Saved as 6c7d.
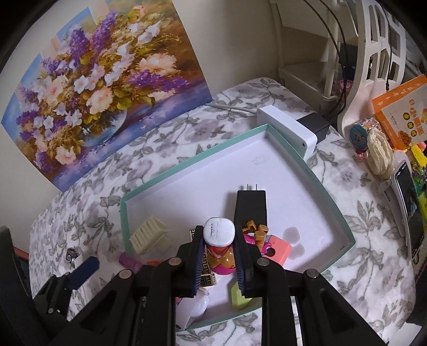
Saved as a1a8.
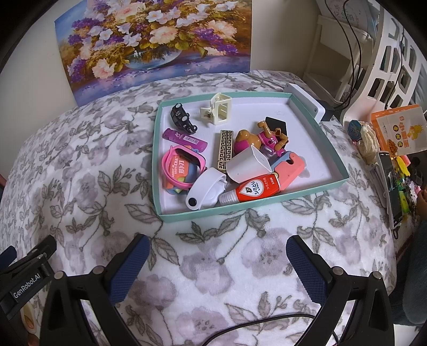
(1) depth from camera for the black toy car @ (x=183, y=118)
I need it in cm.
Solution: 24.6 cm
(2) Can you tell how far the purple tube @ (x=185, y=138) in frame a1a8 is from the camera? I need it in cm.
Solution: 25.2 cm
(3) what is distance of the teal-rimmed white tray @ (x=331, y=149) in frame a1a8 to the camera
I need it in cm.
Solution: 23.6 cm
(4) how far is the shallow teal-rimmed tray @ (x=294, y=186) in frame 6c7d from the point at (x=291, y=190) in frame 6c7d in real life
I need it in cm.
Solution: 0.8 cm
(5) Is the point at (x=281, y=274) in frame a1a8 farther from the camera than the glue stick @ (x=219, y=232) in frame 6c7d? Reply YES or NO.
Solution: YES
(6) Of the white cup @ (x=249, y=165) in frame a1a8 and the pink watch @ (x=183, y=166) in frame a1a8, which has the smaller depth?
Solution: The white cup
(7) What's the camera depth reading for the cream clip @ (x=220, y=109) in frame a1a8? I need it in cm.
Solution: 26.3 cm
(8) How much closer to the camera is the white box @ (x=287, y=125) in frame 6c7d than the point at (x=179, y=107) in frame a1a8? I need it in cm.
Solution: 3.7 cm
